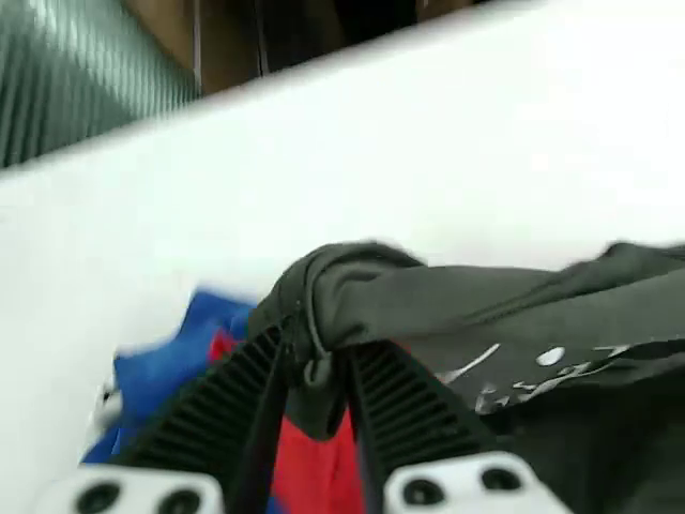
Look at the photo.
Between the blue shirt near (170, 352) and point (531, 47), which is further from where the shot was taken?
point (531, 47)
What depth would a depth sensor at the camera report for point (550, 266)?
34.2 cm
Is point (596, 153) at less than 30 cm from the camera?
nope
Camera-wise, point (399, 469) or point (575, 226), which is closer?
point (399, 469)
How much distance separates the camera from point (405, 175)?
39.8 cm
